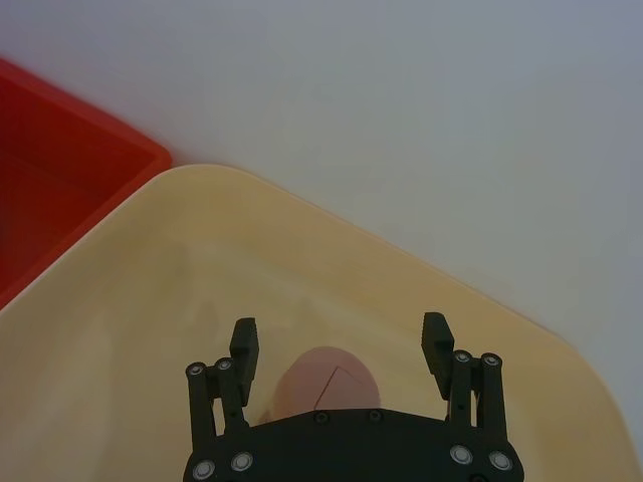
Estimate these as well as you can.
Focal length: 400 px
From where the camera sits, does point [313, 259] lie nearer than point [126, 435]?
No.
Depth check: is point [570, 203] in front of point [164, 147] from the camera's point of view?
Yes.
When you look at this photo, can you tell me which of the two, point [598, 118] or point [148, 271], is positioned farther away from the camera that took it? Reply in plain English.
From the camera's viewpoint, the farther of point [598, 118] and point [148, 271] is point [148, 271].
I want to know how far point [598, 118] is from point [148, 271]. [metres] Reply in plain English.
The 3D distance between point [598, 118] and point [148, 271] comes to 0.263 m.
